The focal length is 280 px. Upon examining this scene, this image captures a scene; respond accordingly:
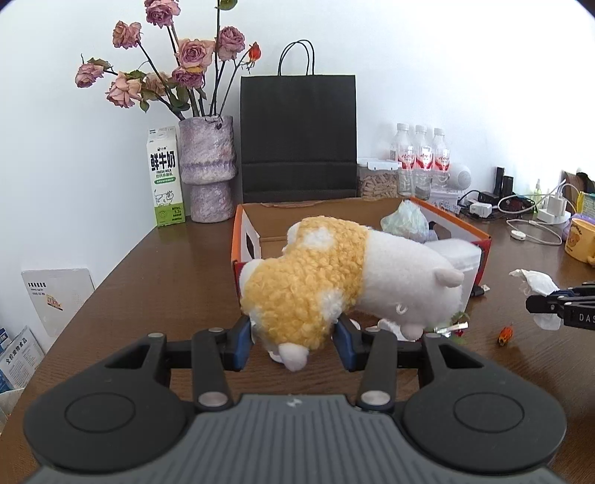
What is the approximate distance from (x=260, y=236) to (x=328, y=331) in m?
0.378

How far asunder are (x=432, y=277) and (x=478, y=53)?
0.950 meters

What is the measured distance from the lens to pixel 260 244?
480mm

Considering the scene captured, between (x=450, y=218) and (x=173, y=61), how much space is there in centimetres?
73.8

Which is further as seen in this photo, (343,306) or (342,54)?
(342,54)

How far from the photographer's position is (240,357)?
0.327ft

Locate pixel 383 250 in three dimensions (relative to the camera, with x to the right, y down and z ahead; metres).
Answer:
(0.047, 0.000, 0.143)

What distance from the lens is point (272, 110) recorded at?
1.784 ft

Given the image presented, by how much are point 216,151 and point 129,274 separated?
0.314 m

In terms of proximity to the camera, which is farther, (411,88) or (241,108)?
(411,88)

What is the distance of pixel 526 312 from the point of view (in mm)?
262

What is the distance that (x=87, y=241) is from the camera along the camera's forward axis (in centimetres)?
71.2

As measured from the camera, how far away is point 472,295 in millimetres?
306

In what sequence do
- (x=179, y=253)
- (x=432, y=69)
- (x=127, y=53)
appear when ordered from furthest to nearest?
(x=432, y=69), (x=127, y=53), (x=179, y=253)

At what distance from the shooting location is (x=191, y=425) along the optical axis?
49mm

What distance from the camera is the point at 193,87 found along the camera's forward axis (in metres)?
0.459

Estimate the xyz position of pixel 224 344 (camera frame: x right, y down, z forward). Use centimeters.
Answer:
(-2.7, 3.7, 10.0)

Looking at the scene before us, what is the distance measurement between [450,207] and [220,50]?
641 mm

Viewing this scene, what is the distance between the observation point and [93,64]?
1.184 ft

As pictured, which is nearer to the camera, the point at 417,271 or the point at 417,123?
the point at 417,271

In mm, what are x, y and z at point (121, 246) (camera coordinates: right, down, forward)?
(-533, -10, 732)

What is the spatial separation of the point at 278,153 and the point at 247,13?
1.378 feet

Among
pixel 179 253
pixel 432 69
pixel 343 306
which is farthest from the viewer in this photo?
pixel 432 69
